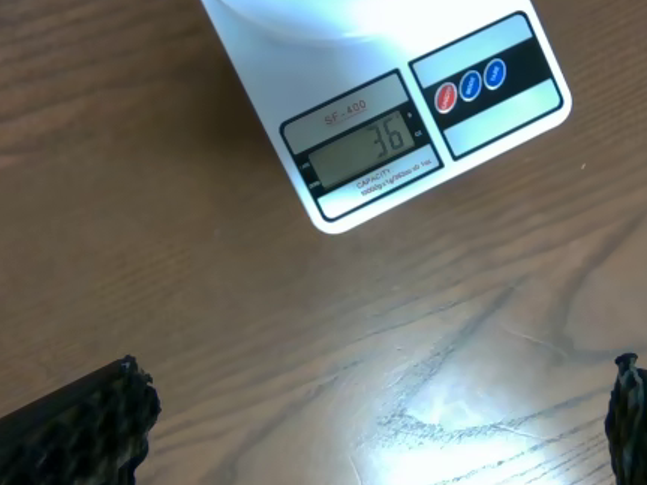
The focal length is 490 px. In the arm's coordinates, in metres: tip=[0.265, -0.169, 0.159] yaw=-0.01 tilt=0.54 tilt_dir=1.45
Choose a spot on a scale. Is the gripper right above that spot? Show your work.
Scale: at (390, 50)
Going straight down, the gripper lands at: (363, 310)
Error right in the picture ~ 0.012 m
Error up in the picture ~ 0.132 m
Picture right, in the arm's axes = (cos(yaw), sin(yaw)) = (cos(-0.01), sin(-0.01)) = (1.000, -0.010)
Picture up, in the arm's axes = (-sin(yaw), cos(yaw)) = (0.010, 1.000)
Move = error right * picture right + error up * picture up = 0.012 * (1.000, -0.010) + 0.132 * (0.010, 1.000) = (0.013, 0.132) m
Target = tip + move = (0.265, -0.169) + (0.013, 0.132) = (0.278, -0.037) m
Length of the move = sqrt(0.013**2 + 0.132**2) = 0.133 m
Lined up (within 0.02 m)? 0.133 >= 0.02, so no
